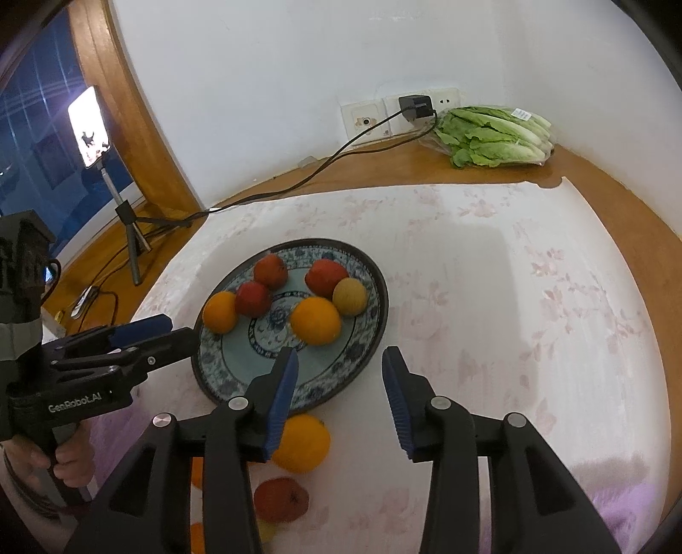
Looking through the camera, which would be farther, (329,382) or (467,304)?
(467,304)

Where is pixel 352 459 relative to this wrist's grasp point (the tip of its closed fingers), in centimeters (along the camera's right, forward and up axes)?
(0.6, 0.7, -6.9)

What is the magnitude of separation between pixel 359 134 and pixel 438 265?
37.3 centimetres

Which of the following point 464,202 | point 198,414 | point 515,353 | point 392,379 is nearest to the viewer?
point 392,379

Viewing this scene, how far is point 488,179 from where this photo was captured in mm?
302

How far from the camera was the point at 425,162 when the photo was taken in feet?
1.216

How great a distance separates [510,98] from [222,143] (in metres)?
0.659

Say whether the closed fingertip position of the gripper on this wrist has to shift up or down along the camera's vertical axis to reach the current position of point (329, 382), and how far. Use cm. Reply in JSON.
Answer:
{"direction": "down", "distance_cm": 2.6}

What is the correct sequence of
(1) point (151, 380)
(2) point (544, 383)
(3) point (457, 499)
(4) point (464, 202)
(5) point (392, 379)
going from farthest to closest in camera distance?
1. (4) point (464, 202)
2. (1) point (151, 380)
3. (2) point (544, 383)
4. (5) point (392, 379)
5. (3) point (457, 499)

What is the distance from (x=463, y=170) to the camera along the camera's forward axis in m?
0.331

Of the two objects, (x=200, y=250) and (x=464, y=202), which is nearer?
(x=464, y=202)

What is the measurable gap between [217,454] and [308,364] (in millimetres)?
132

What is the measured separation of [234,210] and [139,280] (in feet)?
0.721

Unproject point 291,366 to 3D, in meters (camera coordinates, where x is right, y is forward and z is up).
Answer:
(-0.021, 0.105, -0.033)

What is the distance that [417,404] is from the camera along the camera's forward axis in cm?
7.8

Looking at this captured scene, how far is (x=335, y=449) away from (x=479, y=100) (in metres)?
0.689

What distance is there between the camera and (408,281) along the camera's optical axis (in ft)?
0.712

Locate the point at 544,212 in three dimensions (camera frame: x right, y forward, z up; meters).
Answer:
(0.228, 0.221, 0.084)

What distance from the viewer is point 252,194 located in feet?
1.375

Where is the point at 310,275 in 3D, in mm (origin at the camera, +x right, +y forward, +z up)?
(-24, 208, 9)

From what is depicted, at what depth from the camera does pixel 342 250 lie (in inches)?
9.46

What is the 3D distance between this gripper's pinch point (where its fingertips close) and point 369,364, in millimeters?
55

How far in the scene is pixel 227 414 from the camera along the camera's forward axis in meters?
0.068

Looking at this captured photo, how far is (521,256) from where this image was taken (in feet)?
0.642

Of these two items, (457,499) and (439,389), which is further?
(439,389)

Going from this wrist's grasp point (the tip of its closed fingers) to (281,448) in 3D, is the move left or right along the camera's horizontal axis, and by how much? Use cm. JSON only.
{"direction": "left", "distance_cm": 3.5}

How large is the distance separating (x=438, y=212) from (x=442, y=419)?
249 millimetres
